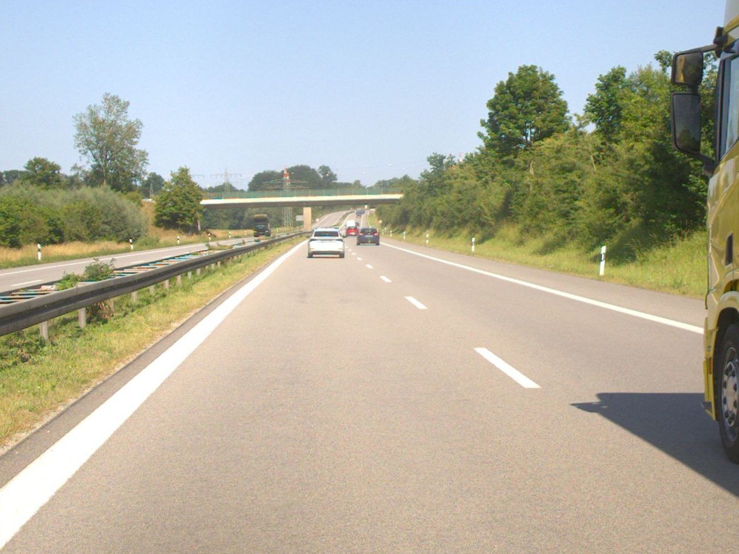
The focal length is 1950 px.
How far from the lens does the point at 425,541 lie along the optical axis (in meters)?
9.40

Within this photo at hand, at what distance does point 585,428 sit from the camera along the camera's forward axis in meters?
14.6

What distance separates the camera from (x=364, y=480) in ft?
38.2

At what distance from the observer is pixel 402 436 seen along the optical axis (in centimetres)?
1397

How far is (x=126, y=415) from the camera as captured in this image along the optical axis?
15231mm

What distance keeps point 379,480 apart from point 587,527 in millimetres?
2066

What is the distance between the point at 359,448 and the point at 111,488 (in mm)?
2683

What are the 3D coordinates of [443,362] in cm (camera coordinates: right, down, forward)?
(80, 93, 2116)

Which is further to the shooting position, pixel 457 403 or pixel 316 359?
pixel 316 359

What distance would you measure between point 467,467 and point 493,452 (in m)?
0.90

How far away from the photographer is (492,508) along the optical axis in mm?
10419

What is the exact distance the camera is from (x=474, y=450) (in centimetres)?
1318

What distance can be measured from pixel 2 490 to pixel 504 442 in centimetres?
414

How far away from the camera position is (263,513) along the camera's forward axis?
10242 mm

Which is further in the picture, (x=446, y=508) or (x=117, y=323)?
(x=117, y=323)

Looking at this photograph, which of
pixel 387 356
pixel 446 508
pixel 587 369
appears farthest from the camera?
pixel 387 356

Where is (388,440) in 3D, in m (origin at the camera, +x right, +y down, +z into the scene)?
(0.14, 1.15, 13.72)

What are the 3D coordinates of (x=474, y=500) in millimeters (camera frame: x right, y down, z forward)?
(578, 1223, 10732)

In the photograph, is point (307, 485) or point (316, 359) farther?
point (316, 359)

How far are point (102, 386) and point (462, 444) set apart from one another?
18.1 ft

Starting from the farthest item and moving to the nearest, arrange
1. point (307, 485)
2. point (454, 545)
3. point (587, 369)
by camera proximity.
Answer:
point (587, 369)
point (307, 485)
point (454, 545)

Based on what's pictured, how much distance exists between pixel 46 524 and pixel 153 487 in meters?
1.43

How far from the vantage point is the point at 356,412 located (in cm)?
1560
